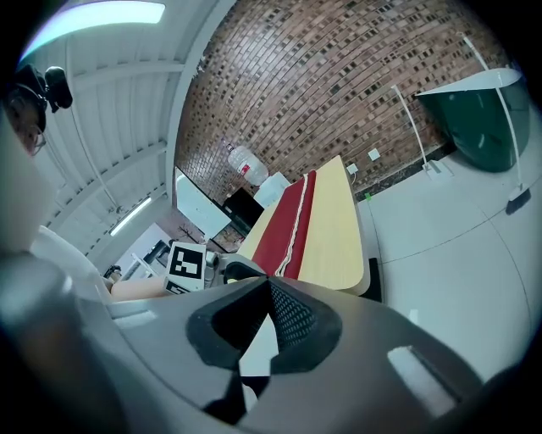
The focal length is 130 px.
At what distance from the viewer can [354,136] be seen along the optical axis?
918 millimetres

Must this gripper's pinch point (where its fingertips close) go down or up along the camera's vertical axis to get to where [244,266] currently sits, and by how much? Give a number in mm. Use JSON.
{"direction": "down", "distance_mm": 61}

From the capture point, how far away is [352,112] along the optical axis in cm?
79.3

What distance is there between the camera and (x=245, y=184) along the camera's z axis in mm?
1808

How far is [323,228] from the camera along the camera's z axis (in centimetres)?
28.0

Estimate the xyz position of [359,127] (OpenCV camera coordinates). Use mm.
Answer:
(778, -756, 848)

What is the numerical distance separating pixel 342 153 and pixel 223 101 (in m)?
1.395

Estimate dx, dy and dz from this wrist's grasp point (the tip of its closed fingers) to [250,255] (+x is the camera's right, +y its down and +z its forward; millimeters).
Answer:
(-73, 115, 405)

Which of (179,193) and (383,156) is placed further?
(179,193)

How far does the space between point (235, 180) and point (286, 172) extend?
0.805 meters

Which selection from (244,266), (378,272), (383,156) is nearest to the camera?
(244,266)

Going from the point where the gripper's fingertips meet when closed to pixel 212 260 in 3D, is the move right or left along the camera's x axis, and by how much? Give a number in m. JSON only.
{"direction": "left", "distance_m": 0.099}

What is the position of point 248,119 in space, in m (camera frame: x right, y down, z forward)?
(-0.225, -1.018, 1.184)

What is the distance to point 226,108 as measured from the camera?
1.160m

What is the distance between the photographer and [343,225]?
0.776ft

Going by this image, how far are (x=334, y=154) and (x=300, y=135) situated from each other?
386mm

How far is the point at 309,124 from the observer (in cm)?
101.1

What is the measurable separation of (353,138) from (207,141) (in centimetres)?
176.4

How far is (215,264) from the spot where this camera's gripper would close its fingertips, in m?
0.164

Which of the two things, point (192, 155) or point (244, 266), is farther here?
point (192, 155)

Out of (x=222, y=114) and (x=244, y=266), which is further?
(x=222, y=114)

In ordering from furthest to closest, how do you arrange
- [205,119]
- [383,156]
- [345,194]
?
1. [205,119]
2. [383,156]
3. [345,194]

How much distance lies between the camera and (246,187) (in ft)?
6.074

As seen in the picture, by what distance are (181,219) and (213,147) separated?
10.927ft

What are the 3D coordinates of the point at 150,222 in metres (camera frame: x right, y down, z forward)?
(-3.453, 0.222, 2.922)

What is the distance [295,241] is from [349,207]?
14.9 centimetres

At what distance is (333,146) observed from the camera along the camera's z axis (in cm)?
105.6
